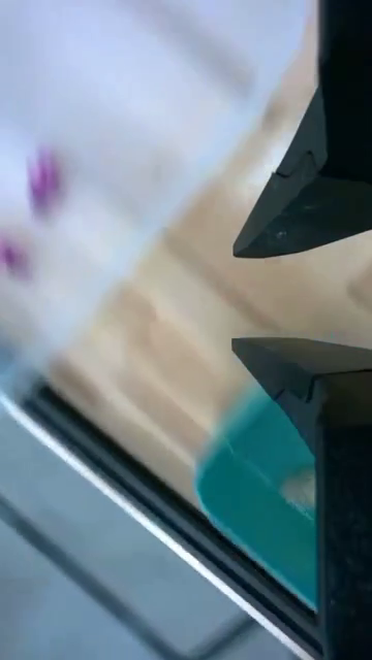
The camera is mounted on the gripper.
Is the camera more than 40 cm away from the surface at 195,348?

no

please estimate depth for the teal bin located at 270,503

roughly 22.1 cm

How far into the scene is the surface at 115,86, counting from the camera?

roughly 20.5 cm

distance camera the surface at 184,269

roughly 21.8 cm

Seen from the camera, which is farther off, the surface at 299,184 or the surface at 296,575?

the surface at 296,575

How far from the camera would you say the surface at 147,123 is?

roughly 20.6 cm

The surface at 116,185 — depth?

roughly 21.5 cm

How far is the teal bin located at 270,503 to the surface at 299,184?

roughly 21.7 cm

